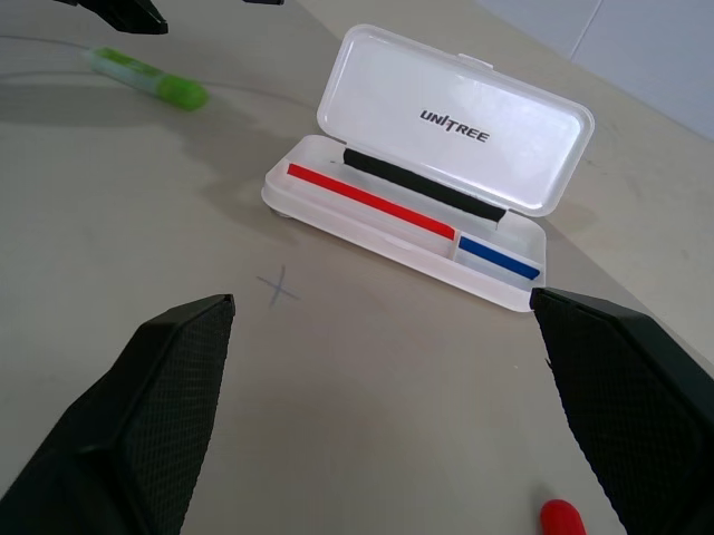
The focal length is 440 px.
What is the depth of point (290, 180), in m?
0.302
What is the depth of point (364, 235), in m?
0.279
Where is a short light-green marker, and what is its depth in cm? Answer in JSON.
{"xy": [151, 80], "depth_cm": 36.6}
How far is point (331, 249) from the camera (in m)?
0.293
